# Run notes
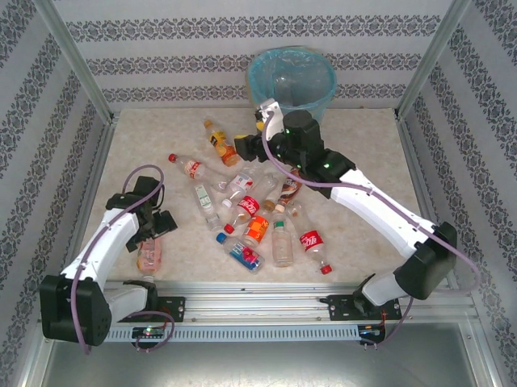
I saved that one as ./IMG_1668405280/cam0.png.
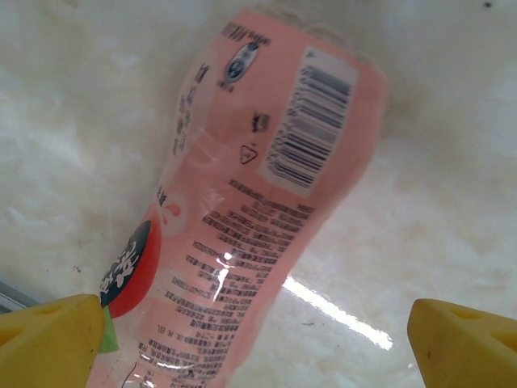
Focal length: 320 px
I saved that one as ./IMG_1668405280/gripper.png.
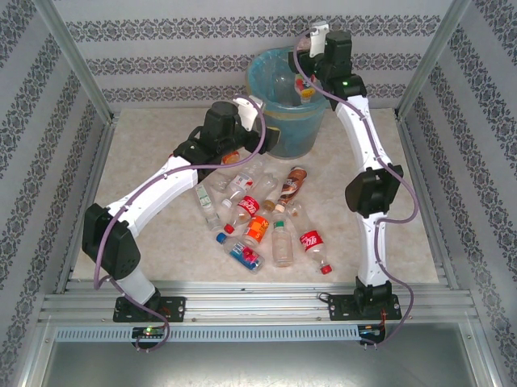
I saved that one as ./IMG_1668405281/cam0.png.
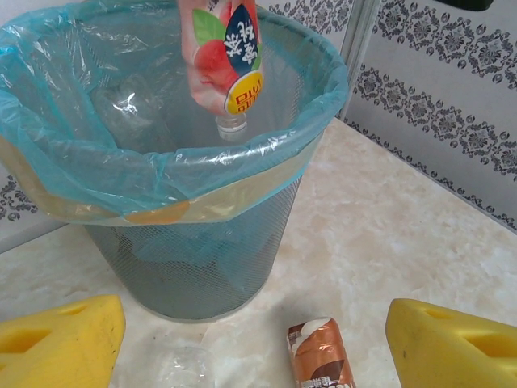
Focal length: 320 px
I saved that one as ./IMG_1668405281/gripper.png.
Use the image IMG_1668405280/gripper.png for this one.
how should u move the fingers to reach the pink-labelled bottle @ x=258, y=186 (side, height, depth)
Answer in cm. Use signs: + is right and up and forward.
(+0.1, +3.5, +1.2)
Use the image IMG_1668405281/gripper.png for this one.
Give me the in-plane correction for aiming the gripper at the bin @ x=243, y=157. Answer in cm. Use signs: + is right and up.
(-0.7, +1.4)
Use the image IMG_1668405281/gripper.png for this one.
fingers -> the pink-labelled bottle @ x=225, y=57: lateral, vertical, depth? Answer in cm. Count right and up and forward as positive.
(-2.4, +6.2, +19.5)
